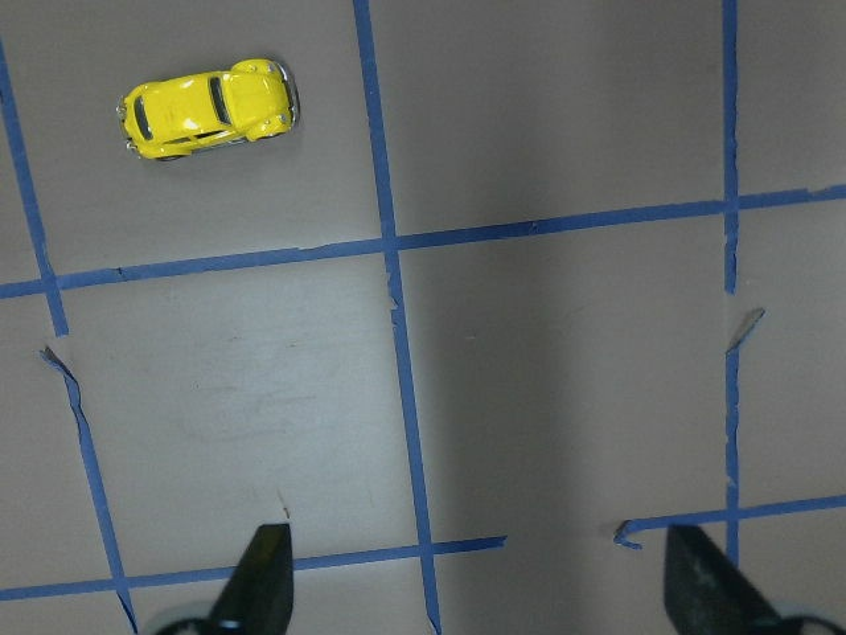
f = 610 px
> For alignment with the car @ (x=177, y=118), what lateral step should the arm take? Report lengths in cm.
16.9 to the left
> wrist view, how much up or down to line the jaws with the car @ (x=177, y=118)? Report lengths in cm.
15.9 up
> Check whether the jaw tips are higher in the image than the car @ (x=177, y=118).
no
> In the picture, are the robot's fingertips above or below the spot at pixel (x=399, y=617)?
above
